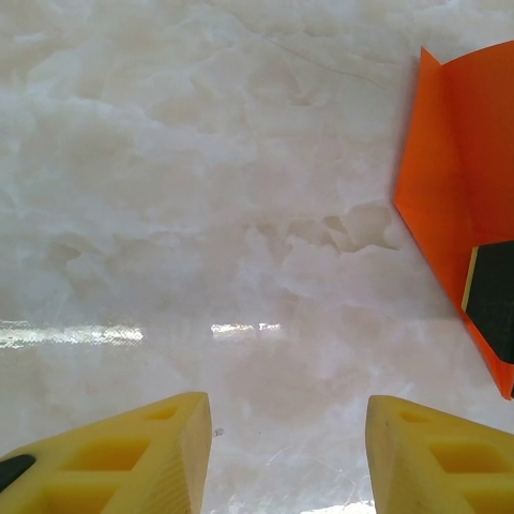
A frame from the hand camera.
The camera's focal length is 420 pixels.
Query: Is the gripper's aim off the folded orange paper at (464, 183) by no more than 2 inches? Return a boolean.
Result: false
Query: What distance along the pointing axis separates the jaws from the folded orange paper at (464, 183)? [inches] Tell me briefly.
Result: It's 7.0 inches.
